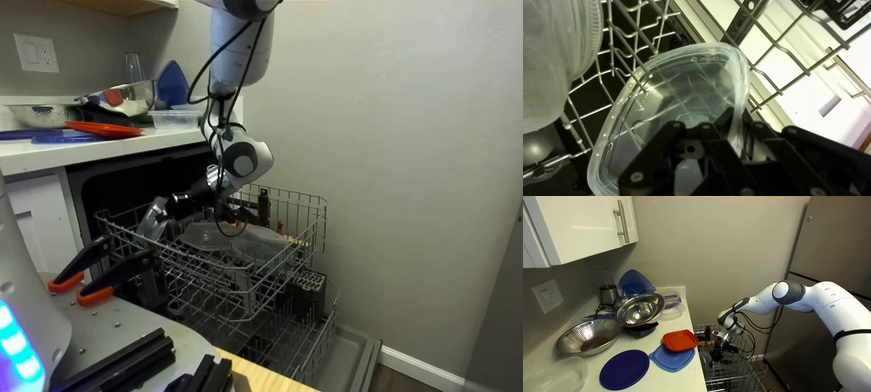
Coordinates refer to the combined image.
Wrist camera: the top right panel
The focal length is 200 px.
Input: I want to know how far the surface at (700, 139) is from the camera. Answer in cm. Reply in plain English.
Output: In camera coordinates, the surface at (700, 139) has a depth of 11.3 cm.
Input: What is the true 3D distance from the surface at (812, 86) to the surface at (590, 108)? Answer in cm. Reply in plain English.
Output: The estimated distance from the surface at (590, 108) to the surface at (812, 86) is 40.7 cm.
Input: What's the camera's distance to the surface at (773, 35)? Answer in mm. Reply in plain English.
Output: The distance from the camera to the surface at (773, 35) is 439 mm.
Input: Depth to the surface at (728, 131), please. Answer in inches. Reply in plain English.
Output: The depth of the surface at (728, 131) is 4.8 in.
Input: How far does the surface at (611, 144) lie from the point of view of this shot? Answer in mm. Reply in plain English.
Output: The surface at (611, 144) has a depth from the camera of 193 mm.
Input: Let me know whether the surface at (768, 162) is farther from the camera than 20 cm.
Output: Nope.
